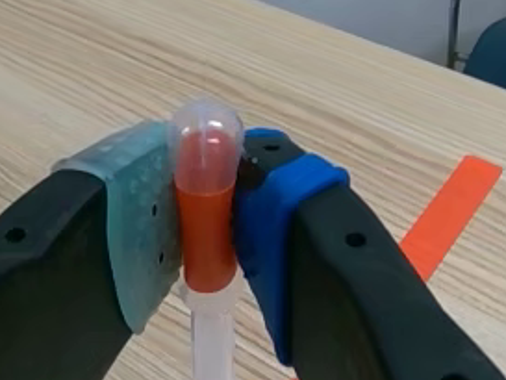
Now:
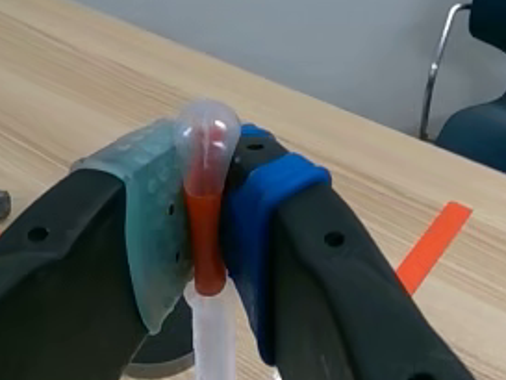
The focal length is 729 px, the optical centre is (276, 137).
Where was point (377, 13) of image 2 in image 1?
out of view
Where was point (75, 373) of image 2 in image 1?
on the gripper
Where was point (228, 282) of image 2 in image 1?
on the gripper
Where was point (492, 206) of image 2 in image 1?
out of view
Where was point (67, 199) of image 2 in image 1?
on the gripper
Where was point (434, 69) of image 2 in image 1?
out of view
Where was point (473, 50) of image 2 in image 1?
out of view
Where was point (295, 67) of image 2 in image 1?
out of view
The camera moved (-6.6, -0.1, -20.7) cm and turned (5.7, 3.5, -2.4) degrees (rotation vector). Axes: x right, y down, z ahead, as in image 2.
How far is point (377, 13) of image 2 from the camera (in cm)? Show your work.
Same point in image 1: out of view, so can't triangulate
Estimated depth ≈ 122.1 cm
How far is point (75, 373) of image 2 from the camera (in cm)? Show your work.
Same point in image 1: it moves with the camera, so can't triangulate
Estimated depth ≈ 8.8 cm
